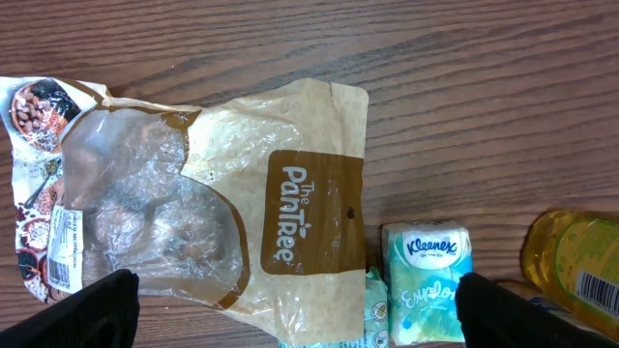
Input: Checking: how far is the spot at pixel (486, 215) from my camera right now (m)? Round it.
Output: Around 0.22 meters
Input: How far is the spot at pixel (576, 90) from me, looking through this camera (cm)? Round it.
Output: Around 21 centimeters
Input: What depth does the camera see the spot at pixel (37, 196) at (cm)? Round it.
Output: Around 19 centimeters
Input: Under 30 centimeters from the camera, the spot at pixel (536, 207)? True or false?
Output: True
